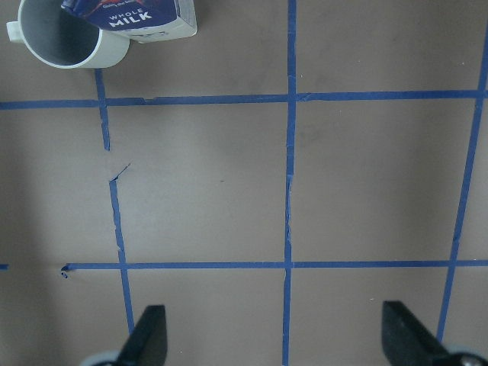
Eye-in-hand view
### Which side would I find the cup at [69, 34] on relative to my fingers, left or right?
Left.

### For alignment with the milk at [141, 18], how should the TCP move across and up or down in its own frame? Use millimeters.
102 mm to the left and 185 mm up.

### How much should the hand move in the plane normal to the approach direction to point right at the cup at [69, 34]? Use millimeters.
224 mm to the left and 211 mm up.

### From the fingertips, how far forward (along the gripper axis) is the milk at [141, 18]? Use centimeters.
Approx. 15.9 cm.

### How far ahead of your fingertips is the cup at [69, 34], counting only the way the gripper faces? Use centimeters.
Approx. 28.2 cm.

